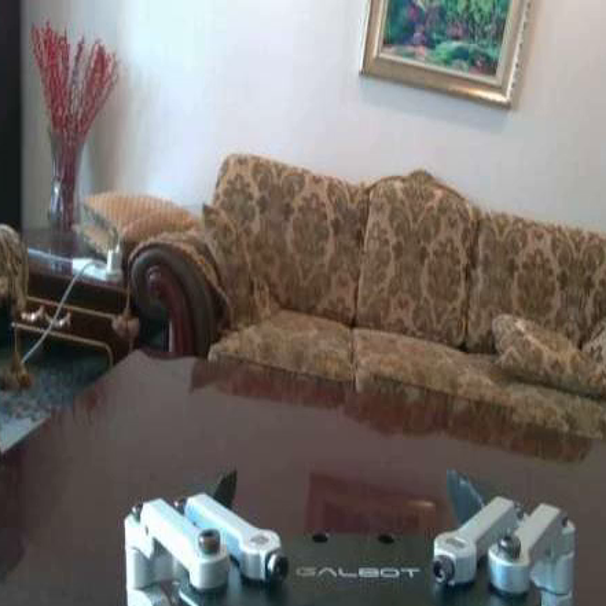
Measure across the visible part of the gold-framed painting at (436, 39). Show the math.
Physical size ~ 79.9 cm
Opposite edges: (367, 27), (521, 54)
Apparent size = sqrt((521 - 367)**2 + (54 - 27)**2) = 156 px
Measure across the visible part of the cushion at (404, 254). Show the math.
Physical size ~ 52.8 cm
Opposite edges: (363, 250), (471, 262)
Apparent size = sqrt((471 - 363)**2 + (262 - 250)**2) = 109 px
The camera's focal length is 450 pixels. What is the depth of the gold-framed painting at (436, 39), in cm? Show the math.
Distance from the camera = focal length * physical size / apparent size = 450 * 79.9 / 156 = 230.5 cm
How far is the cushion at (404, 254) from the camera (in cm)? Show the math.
Distance from the camera = focal length * physical size / apparent size = 450 * 52.8 / 109 = 218.0 cm
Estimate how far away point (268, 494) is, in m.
0.731
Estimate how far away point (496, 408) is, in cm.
156.0
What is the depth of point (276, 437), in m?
0.912
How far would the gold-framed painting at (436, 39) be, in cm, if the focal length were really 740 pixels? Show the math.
Distance from the camera = focal length * physical size / apparent size = 740 * 79.9 / 156 = 379.0 cm
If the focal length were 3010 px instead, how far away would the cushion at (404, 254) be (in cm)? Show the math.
Distance from the camera = focal length * physical size / apparent size = 3010 * 52.8 / 109 = 1458.1 cm
